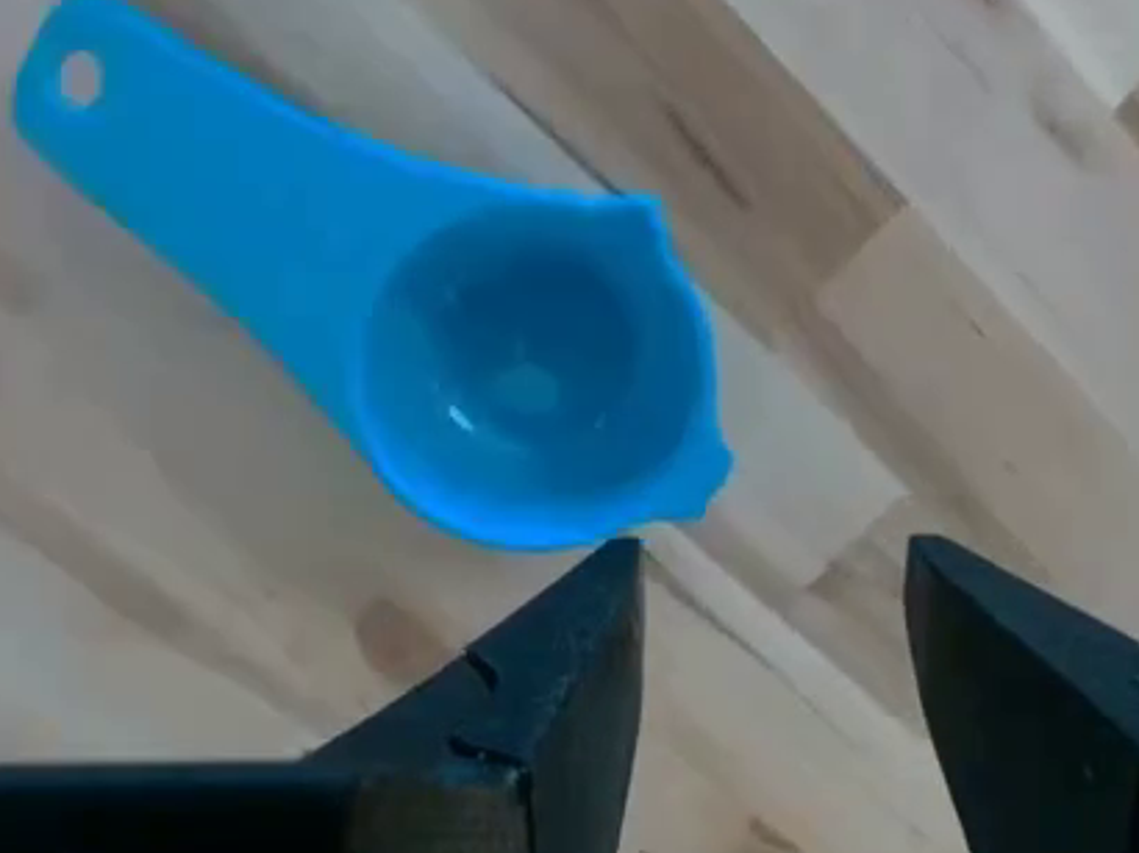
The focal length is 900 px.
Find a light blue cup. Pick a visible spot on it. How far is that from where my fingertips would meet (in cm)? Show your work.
Where the fingertips would meet: pixel (789, 573), depth ≈ 10.9 cm
Light blue cup: pixel (470, 304), depth ≈ 16.9 cm
Ahead = object depth - fingertip depth = 16.9 - 10.9 = 6.0 cm
Right of the fingertips ≈ -5.4 cm
Down from the fingertips ≈ -4.0 cm
Distance = √(ahead² + right² + down²) = √(6.0² + (-5.4)² + (-4.0)²) = 9.0 cm
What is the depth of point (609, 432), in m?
0.176
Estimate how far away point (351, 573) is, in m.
0.205
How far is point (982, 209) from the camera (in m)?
0.196
